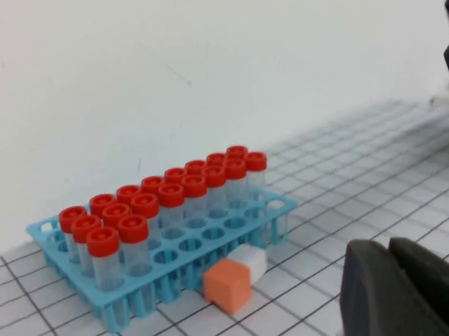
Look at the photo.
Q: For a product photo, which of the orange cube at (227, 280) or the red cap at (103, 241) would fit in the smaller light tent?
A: The red cap.
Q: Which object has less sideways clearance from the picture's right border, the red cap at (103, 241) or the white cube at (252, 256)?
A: The white cube.
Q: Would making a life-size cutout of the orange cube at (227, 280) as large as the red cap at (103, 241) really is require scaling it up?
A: No.
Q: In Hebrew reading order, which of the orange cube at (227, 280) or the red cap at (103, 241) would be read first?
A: The orange cube.
